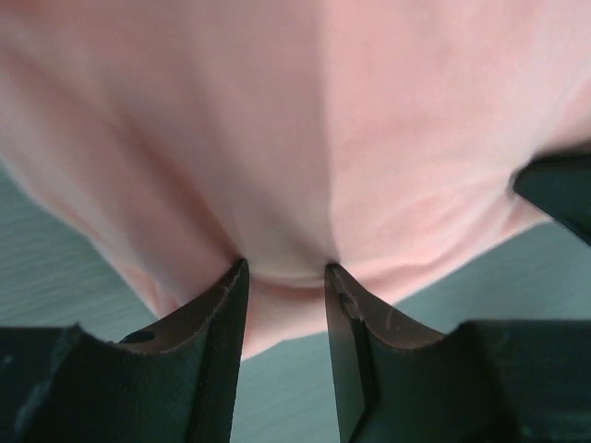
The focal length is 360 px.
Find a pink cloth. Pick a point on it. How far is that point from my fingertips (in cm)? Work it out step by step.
Where the fingertips would meet: at (288, 268), depth ≈ 14.9 cm
Pink cloth: at (292, 136), depth ≈ 12.1 cm
Forward = object depth - fingertip depth = 12.1 - 14.9 = -2.8 cm
Right of the fingertips ≈ 0.2 cm
Down from the fingertips ≈ -4.7 cm
Distance = √(forward² + right² + down²) = √((-2.8)² + 0.2² + (-4.7)²) = 5.5 cm
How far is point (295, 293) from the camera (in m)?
0.163
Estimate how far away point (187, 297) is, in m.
0.140
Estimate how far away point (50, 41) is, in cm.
8.8
